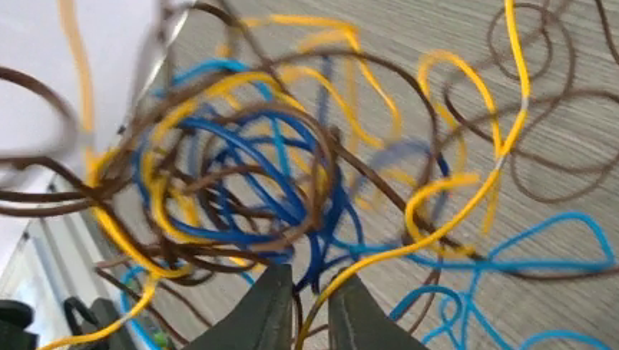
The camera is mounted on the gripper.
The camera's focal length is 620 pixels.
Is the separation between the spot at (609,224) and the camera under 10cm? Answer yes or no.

No

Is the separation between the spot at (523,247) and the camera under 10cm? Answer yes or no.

No

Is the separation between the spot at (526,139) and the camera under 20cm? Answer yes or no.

No

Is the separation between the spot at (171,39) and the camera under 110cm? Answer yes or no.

Yes

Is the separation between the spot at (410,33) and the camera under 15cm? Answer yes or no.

No

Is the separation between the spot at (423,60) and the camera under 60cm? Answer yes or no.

Yes

